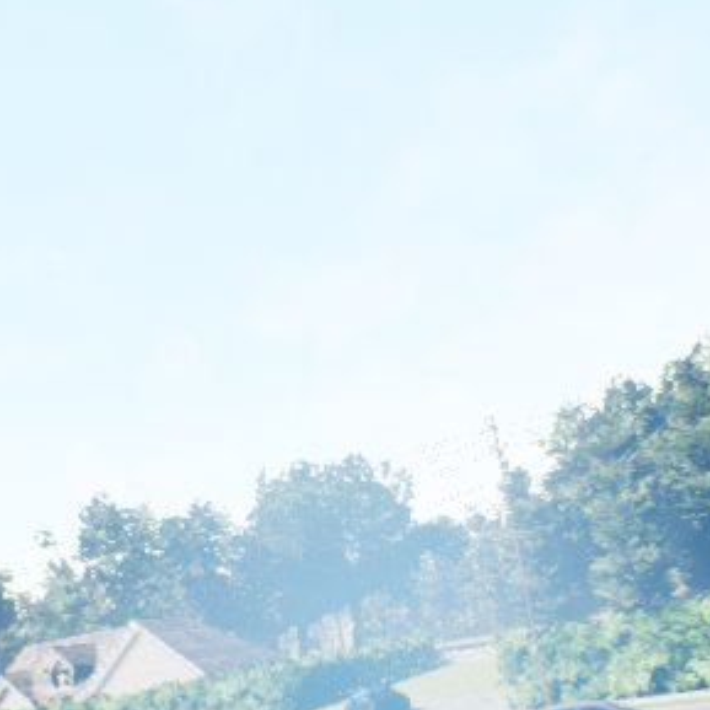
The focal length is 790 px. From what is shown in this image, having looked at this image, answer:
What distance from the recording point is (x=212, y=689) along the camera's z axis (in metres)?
36.1

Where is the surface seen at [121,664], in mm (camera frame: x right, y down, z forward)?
(-16017, 21430, 50182)

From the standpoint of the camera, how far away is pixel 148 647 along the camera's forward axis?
49.7 metres

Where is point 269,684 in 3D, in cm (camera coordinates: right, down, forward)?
(-414, 1599, 3516)

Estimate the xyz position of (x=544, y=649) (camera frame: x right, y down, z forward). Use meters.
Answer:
(7.96, 12.59, 31.27)

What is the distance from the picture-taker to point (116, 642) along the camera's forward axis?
50187 millimetres

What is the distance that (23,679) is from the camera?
54144 mm

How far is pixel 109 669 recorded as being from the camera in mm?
50471

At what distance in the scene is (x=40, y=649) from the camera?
58642mm

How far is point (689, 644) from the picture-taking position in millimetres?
28607

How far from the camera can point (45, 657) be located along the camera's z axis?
5724 cm

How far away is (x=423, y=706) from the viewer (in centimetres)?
3893
